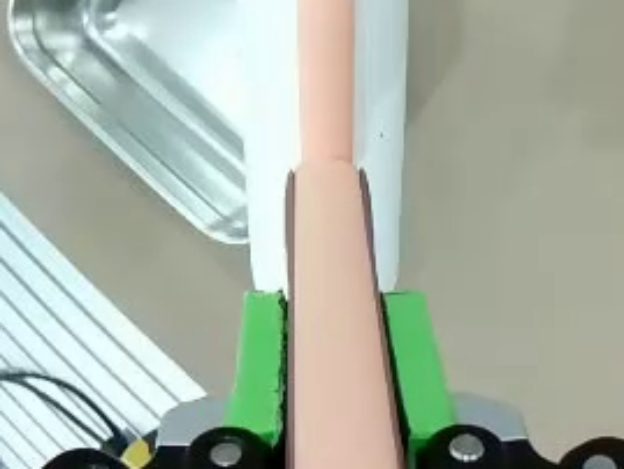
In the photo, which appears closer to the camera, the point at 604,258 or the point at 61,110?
the point at 604,258

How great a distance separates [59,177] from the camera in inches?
19.39

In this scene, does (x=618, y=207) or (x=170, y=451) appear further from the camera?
(x=618, y=207)

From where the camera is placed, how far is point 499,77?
37.4 cm

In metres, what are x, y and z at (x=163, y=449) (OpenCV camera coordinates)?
(-0.023, 0.033, 0.125)

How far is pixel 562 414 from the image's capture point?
0.405 m

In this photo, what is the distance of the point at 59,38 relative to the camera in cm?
42.9

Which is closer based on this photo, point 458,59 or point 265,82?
point 265,82

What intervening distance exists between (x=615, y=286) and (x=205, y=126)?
0.731 feet

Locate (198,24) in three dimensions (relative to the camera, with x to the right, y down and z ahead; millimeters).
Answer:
(-60, -108, 427)

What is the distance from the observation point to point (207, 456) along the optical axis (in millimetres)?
117

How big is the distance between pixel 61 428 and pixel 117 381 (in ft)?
0.318

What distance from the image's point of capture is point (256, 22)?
0.667 feet

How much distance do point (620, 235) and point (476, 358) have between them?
0.316 feet

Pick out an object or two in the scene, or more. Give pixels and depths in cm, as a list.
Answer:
- lint roller [323,75]: 18.3 cm
- steel pan [133,19]: 44.2 cm

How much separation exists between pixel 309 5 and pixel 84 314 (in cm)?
57.8

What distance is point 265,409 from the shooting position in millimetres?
130

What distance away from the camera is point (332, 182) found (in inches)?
7.11
